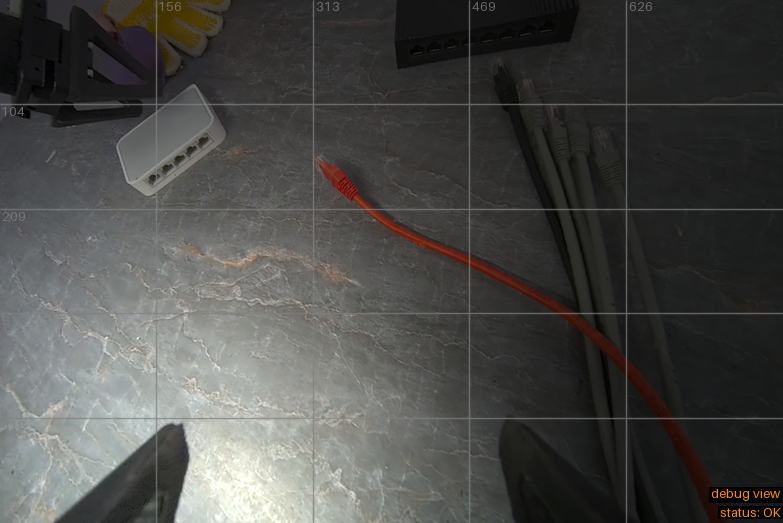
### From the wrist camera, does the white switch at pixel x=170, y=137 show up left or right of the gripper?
Left.

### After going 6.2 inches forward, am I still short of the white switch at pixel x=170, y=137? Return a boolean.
True

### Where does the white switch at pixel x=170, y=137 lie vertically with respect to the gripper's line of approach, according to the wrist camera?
1.0 inches up.

